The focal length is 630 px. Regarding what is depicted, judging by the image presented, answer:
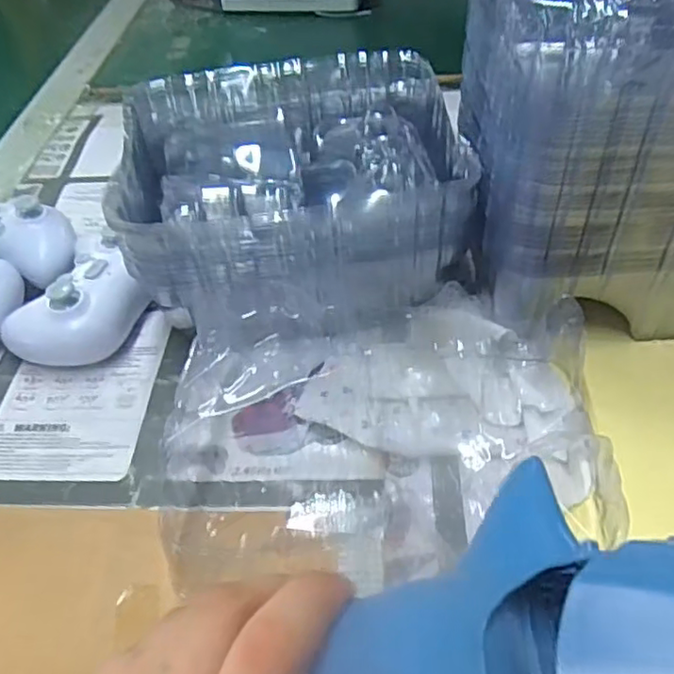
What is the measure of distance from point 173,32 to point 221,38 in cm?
6.3

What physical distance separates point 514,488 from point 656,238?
0.209 meters

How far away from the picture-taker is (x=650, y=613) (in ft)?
0.350

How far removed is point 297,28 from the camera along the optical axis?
756mm

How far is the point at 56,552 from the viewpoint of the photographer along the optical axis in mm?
309

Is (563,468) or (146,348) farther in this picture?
(146,348)

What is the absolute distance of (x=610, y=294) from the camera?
0.346 metres

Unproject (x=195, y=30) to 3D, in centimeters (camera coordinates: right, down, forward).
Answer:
(-17.1, -37.0, 75.6)

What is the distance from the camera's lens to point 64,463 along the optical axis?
1.146 ft

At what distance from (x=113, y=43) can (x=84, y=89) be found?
0.410 ft

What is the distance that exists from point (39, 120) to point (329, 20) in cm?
36.7

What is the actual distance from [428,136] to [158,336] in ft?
0.730

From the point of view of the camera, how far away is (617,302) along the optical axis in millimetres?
351

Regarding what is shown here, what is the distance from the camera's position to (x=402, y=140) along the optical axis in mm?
409

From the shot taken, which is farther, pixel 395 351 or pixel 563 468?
pixel 395 351

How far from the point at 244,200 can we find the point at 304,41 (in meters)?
0.466

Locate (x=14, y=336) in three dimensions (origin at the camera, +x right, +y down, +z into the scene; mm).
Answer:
(-197, -1, 384)

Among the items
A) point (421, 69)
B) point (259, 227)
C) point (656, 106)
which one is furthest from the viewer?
point (421, 69)

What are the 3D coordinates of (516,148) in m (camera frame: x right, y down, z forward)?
(0.086, -0.090, 0.299)

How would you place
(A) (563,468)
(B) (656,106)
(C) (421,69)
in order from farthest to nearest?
(C) (421,69)
(A) (563,468)
(B) (656,106)

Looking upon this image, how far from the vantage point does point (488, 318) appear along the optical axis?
378mm

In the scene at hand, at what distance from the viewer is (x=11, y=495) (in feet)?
1.105
